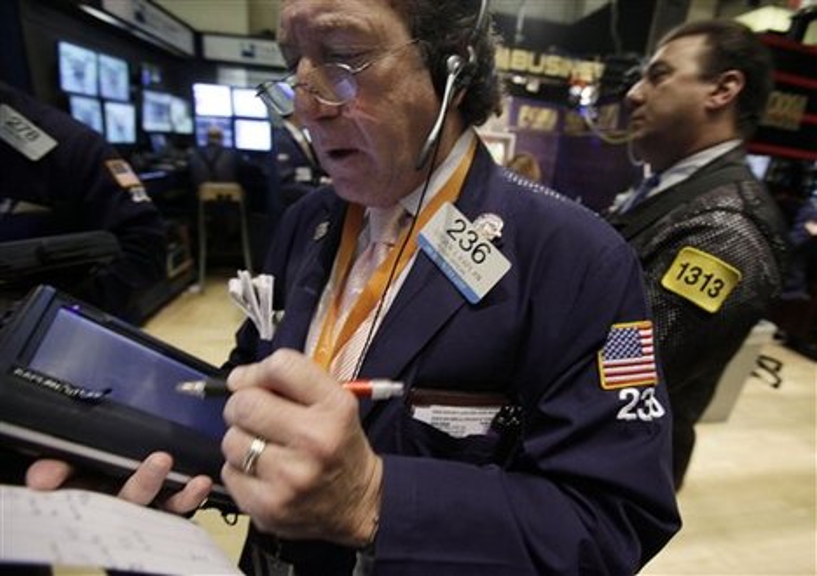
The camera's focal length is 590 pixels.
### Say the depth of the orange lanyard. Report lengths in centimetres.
60.6 cm

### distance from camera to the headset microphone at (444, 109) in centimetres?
55.6 cm

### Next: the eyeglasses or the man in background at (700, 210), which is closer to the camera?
the eyeglasses

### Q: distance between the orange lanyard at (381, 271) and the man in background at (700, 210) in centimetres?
58.3 cm

